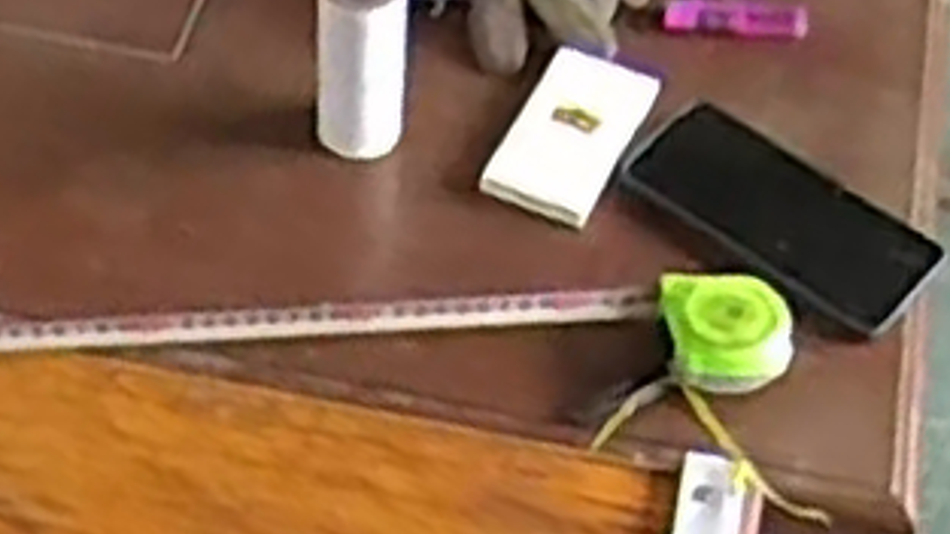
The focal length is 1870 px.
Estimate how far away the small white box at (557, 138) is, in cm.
96.4
